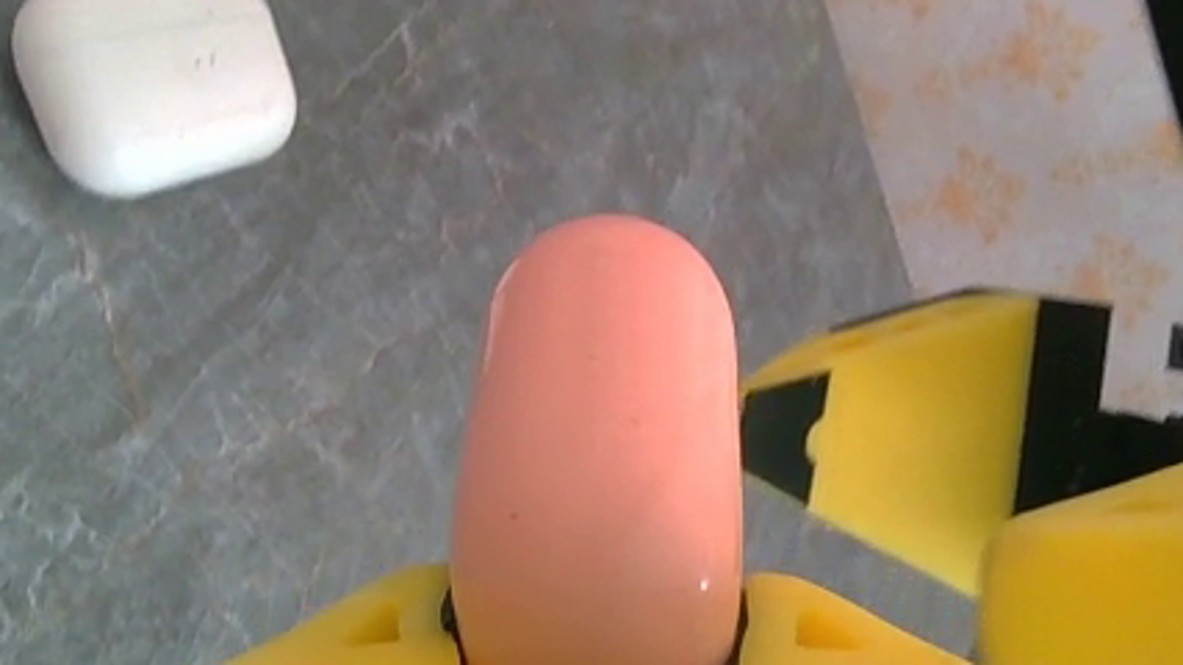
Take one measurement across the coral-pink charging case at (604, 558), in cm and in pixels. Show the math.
Physical size ≈ 1.9 cm
Endpoints: (453, 543), (740, 572)
Size in pixels = √((740 − 453)² + (572 − 543)²) = 288 px
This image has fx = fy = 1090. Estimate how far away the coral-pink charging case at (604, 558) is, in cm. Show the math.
Distance = focal length × physical size / size in pixels = 1090 × 1.9 / 288 = 7.2 cm
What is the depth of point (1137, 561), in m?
0.097
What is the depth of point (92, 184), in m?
0.213
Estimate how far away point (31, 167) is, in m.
0.214
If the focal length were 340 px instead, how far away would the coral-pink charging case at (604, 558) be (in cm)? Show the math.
Distance = focal length × physical size / size in pixels = 340 × 1.9 / 288 = 2.2 cm
